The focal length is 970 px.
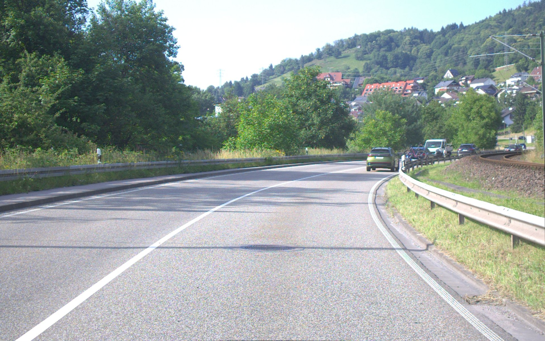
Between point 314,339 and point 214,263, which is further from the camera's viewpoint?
point 214,263

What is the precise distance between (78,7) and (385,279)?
39.4 m

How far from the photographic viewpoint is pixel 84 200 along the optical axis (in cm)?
2538

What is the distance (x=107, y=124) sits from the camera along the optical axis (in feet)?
141

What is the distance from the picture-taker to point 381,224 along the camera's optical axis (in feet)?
65.8

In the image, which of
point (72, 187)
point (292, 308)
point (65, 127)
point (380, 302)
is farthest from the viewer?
point (65, 127)

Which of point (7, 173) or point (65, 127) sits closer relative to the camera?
point (7, 173)

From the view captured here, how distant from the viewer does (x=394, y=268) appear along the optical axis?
41.9 ft

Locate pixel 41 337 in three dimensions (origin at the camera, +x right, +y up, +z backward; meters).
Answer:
(-1.85, -1.37, -7.86)

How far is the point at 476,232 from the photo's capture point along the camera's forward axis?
596 inches

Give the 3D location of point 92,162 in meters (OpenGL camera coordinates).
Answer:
(-6.21, 0.16, -33.82)

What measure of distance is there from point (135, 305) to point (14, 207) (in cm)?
1258

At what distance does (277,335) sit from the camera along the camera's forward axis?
814cm

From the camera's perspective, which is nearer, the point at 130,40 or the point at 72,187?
the point at 72,187

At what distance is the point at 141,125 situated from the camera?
1944 inches

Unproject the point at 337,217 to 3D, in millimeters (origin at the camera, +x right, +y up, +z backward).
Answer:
(1505, -1123, -21856)

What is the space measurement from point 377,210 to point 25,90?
61.5ft

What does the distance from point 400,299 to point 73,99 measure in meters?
33.6

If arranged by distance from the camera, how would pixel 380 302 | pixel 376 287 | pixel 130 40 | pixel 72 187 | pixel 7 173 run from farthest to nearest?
1. pixel 130 40
2. pixel 72 187
3. pixel 7 173
4. pixel 376 287
5. pixel 380 302

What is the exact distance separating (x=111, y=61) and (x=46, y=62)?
3.16 meters

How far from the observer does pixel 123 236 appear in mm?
16477

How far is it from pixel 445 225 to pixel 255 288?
283 inches

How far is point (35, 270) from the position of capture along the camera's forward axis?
11881 mm
